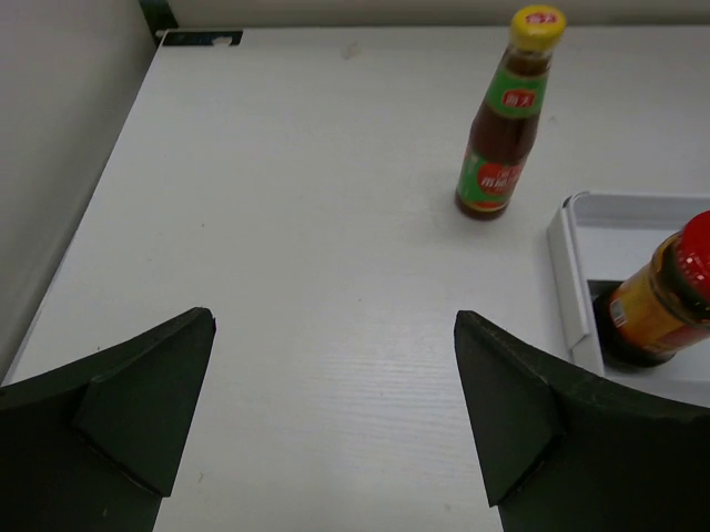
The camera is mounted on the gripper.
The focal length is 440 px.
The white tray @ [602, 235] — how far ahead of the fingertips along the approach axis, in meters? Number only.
0.199
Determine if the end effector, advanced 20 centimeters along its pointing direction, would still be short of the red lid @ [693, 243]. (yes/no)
No
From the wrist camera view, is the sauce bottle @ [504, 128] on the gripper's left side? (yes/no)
No
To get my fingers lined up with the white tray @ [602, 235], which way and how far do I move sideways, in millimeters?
242 to the right
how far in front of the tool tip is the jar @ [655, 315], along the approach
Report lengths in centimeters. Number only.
7.3
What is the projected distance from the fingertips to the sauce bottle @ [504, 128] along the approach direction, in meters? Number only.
0.210
